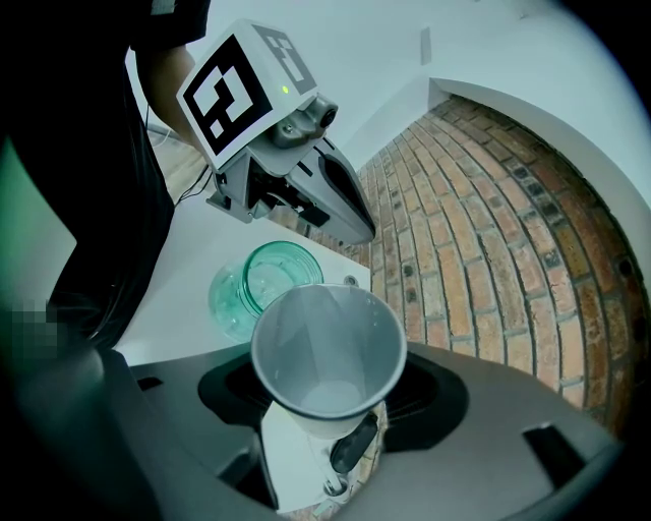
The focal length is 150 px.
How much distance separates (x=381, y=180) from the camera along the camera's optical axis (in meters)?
0.720

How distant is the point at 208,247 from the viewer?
276 mm

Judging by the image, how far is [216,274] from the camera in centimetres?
27.1

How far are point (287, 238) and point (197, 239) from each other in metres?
0.213

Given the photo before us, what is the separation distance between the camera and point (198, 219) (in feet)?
0.914

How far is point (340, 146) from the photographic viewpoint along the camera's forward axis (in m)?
0.909

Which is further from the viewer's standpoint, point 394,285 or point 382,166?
point 382,166

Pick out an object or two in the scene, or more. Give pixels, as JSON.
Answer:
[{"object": "green container", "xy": [267, 283]}, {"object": "tilted cup", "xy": [328, 356]}]

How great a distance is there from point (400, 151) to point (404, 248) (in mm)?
608

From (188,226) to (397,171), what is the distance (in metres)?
0.825

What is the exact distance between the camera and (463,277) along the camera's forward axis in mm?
297

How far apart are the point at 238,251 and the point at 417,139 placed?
0.922m

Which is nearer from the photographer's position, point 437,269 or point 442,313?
point 442,313

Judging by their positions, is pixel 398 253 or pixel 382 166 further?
pixel 382 166

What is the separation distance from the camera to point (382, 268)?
0.522 meters

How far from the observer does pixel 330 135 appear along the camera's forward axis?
87.4cm

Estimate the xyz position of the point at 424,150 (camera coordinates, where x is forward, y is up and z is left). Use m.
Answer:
(0.532, 0.509, -0.430)

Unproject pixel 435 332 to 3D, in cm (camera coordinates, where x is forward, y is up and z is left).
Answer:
(30.7, -16.3, -25.5)
